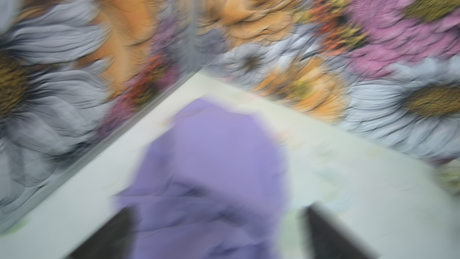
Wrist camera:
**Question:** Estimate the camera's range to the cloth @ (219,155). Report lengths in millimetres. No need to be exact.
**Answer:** Around 244 millimetres.

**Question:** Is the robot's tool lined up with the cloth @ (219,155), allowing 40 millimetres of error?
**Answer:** No.

